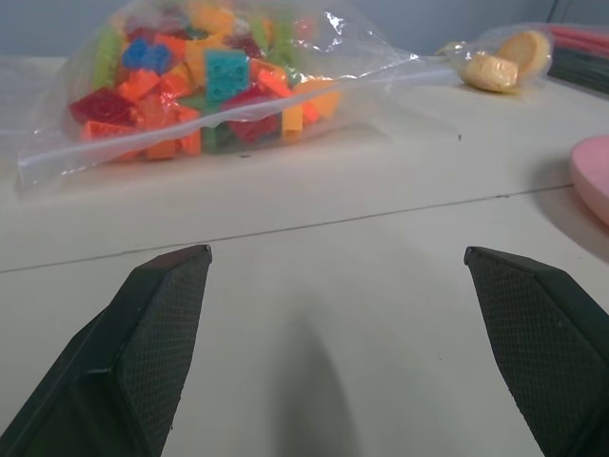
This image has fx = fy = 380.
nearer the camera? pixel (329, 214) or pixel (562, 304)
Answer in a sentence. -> In the depth comparison of pixel (329, 214) and pixel (562, 304), the closer one is pixel (562, 304).
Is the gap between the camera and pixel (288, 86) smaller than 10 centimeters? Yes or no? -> No.
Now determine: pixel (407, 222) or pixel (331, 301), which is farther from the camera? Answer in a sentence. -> Measured from the camera, the farther of pixel (407, 222) and pixel (331, 301) is pixel (407, 222).
